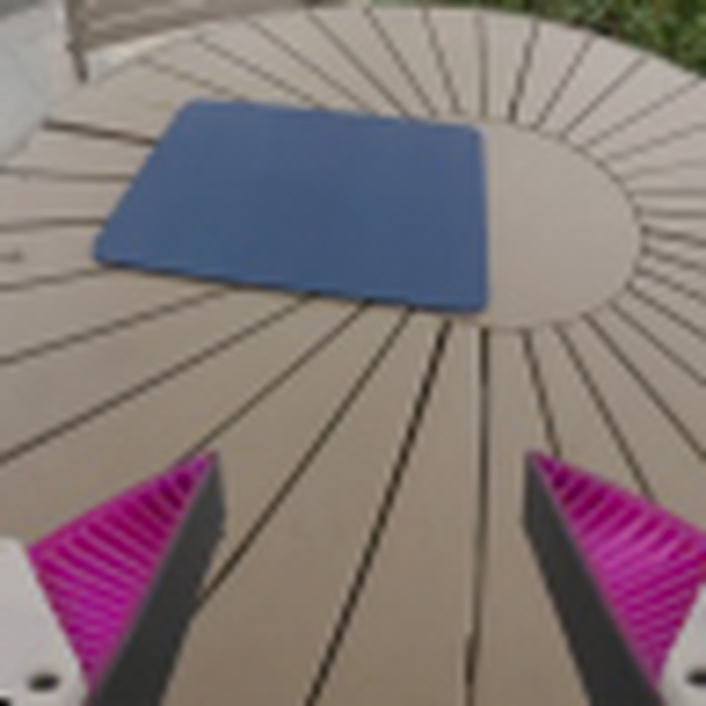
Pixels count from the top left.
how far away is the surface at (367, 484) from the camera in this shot 0.31 m.
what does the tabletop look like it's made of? wood or wood-look slats
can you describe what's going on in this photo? a gripper with two pink and dark grey fingers is reaching over a round table with slats fanning out from its centre. a flat blue rectangle with rounded corners lies on the table. there's some greenery in the top right corner, and the picture is a bit blurry.
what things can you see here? a round table, a flat blue mat, gripper fingers, some greenery
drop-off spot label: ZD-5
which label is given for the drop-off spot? the drop-off spot is labelled ZD-5.
